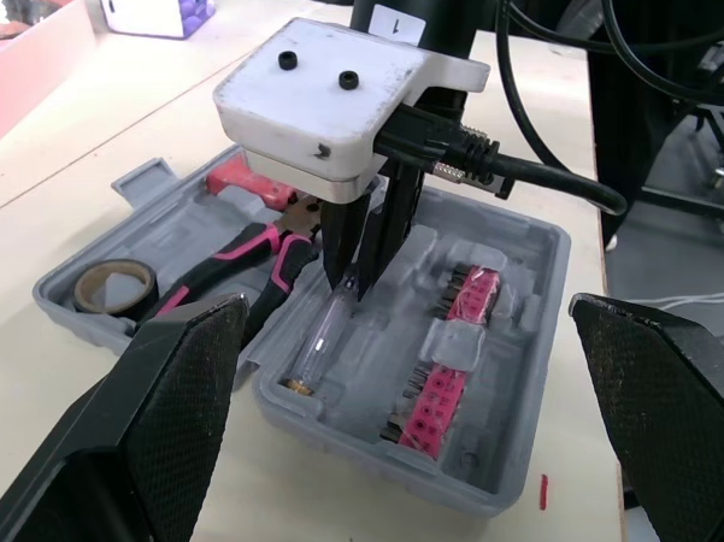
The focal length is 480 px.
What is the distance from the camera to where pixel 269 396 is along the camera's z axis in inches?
7.93

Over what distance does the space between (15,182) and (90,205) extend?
66 millimetres

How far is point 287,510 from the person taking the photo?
0.18 metres

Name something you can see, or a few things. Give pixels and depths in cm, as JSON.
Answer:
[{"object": "open case", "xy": [522, 381], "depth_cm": 22.7}]

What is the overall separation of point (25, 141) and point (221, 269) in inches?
9.32

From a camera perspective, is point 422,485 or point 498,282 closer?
point 422,485

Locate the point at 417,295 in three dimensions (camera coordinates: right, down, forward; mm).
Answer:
(31, 14, 264)

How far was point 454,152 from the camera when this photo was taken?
132 millimetres

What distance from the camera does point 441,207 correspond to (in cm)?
32.2

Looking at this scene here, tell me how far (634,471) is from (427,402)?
0.13m

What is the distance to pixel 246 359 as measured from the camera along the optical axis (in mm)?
220

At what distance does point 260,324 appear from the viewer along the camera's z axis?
0.24 meters

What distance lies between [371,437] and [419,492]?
2.9 centimetres

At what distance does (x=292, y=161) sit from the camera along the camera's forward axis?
0.14 m

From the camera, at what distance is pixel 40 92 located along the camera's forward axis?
41.9 cm

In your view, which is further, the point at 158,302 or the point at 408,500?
the point at 158,302

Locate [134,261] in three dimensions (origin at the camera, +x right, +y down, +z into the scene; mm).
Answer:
(-125, -5, 263)

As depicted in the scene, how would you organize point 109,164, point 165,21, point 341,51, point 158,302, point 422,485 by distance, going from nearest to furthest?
1. point 341,51
2. point 422,485
3. point 158,302
4. point 109,164
5. point 165,21
